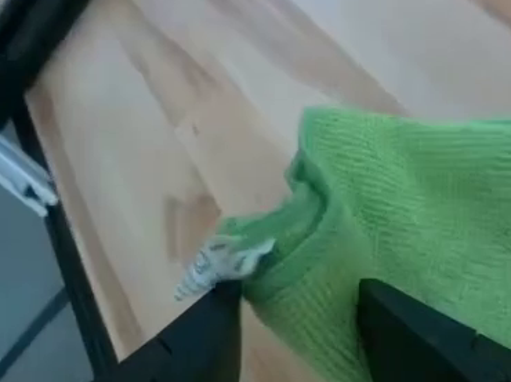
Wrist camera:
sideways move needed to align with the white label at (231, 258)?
0.8 in to the left.

